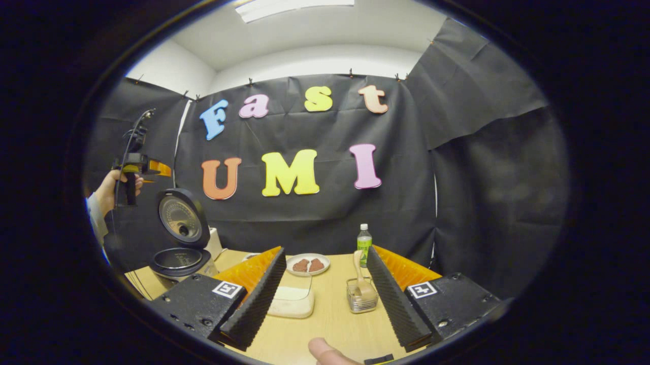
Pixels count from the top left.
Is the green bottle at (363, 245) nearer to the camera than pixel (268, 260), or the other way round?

The closer one is pixel (268, 260).

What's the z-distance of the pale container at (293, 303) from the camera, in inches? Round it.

Roughly 12 in from the viewpoint.

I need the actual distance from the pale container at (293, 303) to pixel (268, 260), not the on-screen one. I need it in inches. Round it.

Around 13 in.

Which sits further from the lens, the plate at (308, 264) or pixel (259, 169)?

Pixel (259, 169) is farther.

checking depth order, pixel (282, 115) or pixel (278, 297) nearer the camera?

Pixel (278, 297) sits closer.

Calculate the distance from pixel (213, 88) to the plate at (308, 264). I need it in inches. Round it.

I'd say 75 in.

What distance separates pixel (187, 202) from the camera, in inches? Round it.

Roughly 15 in from the viewpoint.

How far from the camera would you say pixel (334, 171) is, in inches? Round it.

Approximately 38 in.

